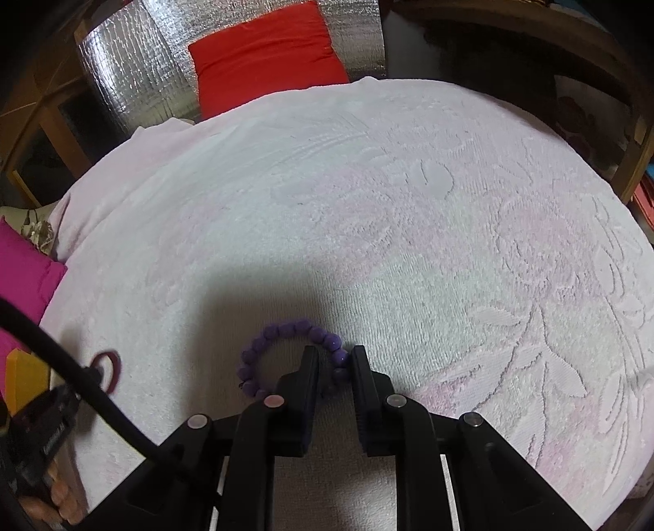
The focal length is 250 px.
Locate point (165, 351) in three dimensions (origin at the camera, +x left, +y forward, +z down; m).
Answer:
(0.121, 0.150, 0.046)

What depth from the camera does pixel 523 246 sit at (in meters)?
0.144

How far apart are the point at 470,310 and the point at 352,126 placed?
0.252m

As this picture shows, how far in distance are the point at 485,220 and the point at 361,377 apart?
15.4 cm

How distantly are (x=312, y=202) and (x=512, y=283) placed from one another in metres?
0.159

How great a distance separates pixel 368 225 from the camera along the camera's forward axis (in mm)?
170

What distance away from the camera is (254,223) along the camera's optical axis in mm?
191

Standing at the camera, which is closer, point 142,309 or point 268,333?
point 268,333

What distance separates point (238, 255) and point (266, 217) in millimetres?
39

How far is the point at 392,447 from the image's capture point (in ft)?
0.204

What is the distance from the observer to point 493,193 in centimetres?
17.5

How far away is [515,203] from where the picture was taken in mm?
166

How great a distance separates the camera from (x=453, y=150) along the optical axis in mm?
211

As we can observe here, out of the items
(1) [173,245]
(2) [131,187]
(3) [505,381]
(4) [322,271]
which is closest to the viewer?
(3) [505,381]

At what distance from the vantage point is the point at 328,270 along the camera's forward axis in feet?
0.512

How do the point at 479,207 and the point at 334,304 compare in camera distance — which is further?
the point at 479,207

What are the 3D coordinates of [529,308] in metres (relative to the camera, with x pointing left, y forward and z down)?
(-0.124, 0.122, 0.012)
